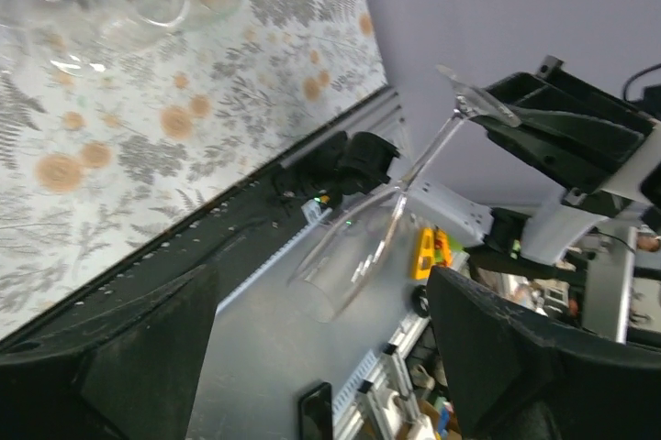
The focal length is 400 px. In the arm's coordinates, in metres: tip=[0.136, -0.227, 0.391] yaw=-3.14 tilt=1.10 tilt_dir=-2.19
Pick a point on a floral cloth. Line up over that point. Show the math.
Floral cloth: pixel (83, 158)
Spot straight below the gripper: (44, 227)
Gap right in the picture ≈ 0.036 m
Gap up in the picture ≈ 0.073 m
Picture right, in the arm's axes = (cos(yaw), sin(yaw)) = (cos(-3.14), sin(-3.14)) = (-1.000, -0.002)
Picture up, in the arm's axes = (-sin(yaw), cos(yaw)) = (0.002, -1.000)
Move = gap right × picture right + gap up × picture up = 0.036 × (-1.000, -0.002) + 0.073 × (0.002, -1.000) = (-0.036, -0.073) m
Goal = tip + move = (0.136, -0.227) + (-0.036, -0.073) = (0.100, -0.300) m
Length of the move = √((-0.036)² + (-0.073)²) = 0.081 m
Lined up to begin with (within 0.02 m)? 0.081 ≥ 0.02, so no
